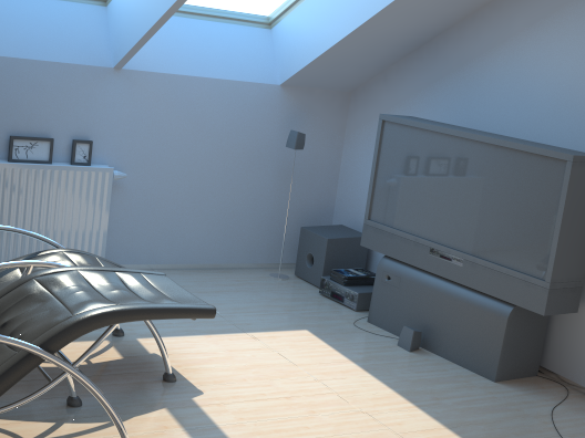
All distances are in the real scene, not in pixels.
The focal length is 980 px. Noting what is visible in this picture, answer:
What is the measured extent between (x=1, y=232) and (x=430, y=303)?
9.70ft

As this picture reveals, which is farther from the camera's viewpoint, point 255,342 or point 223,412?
point 255,342

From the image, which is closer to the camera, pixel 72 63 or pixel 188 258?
pixel 72 63

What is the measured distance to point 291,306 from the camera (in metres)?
7.03

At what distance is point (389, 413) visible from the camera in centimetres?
523

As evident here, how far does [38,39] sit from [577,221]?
381 centimetres

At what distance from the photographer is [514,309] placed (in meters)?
5.91

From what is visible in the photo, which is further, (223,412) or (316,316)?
(316,316)

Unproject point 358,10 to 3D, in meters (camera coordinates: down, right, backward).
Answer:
(-1.46, 0.46, -6.87)

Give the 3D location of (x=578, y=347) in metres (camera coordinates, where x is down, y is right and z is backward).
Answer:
(0.79, 1.76, -6.01)

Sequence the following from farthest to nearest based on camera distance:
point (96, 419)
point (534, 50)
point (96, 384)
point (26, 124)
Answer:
point (26, 124), point (534, 50), point (96, 384), point (96, 419)

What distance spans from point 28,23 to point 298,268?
9.15 feet

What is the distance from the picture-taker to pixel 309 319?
22.3ft

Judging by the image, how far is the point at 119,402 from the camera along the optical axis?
490 cm

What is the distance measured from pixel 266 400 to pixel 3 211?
103 inches

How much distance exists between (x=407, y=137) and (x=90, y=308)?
321 cm

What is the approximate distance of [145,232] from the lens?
746 centimetres

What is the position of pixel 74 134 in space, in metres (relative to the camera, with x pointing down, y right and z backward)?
(-0.60, -1.55, -7.00)

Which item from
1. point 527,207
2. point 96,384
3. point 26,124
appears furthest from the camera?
point 26,124

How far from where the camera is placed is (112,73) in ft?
23.1

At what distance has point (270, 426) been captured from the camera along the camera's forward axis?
484 centimetres

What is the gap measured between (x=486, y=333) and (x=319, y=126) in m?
2.68

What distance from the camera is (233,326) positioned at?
638cm
